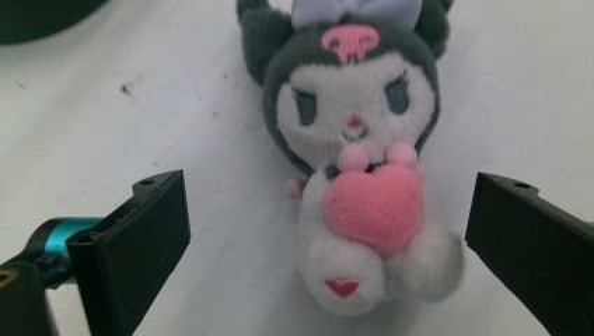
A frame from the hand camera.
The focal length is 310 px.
- Is the pink heart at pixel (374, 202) wider than what fits between fingers that open to 1 cm?
= yes
- To get to the plush toy, what vertical direction in the photo does the pink heart need to move in?
= up
